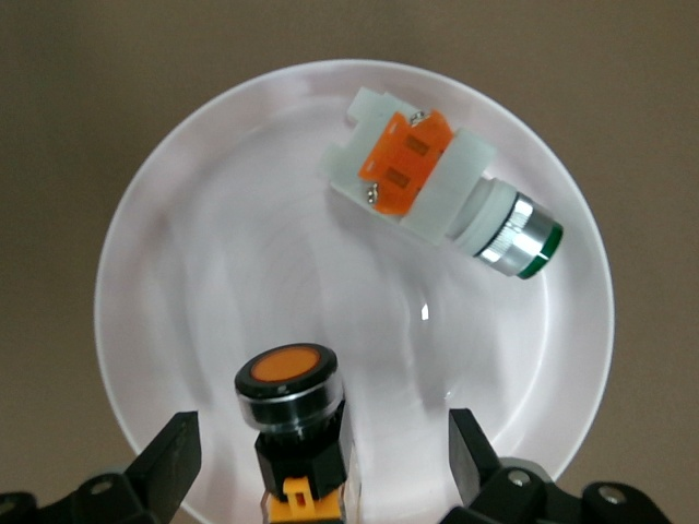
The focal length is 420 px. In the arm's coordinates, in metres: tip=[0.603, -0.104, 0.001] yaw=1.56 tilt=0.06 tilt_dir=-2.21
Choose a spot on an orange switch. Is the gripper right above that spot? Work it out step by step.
Orange switch: pixel (291, 420)
Spot straight below the gripper: (324, 417)
Offset right in the picture ≈ -0.006 m
Offset up in the picture ≈ 0.015 m
Picture right, in the arm's axes = (cos(yaw), sin(yaw)) = (cos(1.56), sin(1.56)) = (0.011, 1.000)
Picture up, in the arm's axes = (-sin(yaw), cos(yaw)) = (-1.000, 0.011)
Move = offset right × picture right + offset up × picture up = -0.006 × (0.011, 1.000) + 0.015 × (-1.000, 0.011) = (-0.015, -0.006) m
New position = tip + move = (0.603, -0.104) + (-0.015, -0.006) = (0.588, -0.110) m
Distance to move = √((-0.015)² + (-0.006)²) = 0.016 m
Lined up (within 0.02 m)? 0.016 < 0.02, so yes
